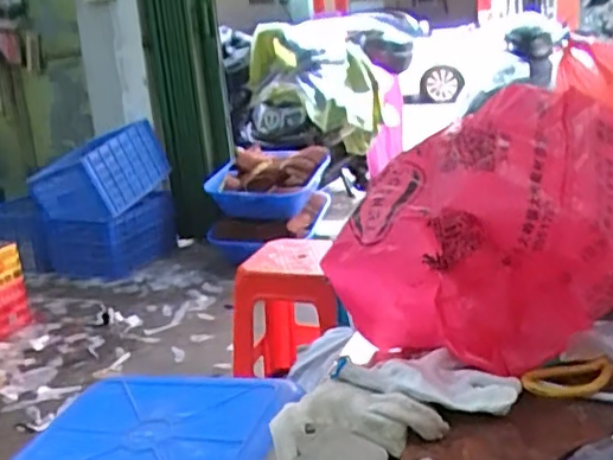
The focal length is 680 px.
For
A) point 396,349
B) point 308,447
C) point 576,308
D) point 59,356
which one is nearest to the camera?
point 308,447

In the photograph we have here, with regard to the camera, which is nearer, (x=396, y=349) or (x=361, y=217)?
(x=361, y=217)

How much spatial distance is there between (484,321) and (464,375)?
62mm

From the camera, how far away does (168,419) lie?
1.18 meters

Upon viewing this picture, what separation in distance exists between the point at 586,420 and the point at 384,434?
18.7 centimetres

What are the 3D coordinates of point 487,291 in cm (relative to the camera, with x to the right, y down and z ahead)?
(17.0, 5.7, 64.8)

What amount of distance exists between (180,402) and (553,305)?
0.75 metres

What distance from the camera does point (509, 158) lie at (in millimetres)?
604

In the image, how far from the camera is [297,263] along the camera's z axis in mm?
1888

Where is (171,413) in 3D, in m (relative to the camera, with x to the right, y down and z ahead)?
(-0.235, 0.319, 1.181)

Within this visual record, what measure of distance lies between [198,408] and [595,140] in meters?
0.82

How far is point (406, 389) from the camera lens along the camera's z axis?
2.095ft

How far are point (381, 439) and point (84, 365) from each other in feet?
6.96

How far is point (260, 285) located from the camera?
1.78 m

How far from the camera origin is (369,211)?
696mm

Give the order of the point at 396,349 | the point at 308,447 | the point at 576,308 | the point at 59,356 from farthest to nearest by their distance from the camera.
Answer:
the point at 59,356, the point at 396,349, the point at 576,308, the point at 308,447

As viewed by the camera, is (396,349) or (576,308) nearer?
(576,308)

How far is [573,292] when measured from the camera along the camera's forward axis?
652 millimetres

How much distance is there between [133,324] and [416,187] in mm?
2344

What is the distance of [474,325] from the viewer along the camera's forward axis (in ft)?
2.18

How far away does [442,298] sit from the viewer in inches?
29.26

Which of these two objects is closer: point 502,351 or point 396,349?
point 502,351

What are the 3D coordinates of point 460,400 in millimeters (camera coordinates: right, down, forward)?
(143, 158, 641)
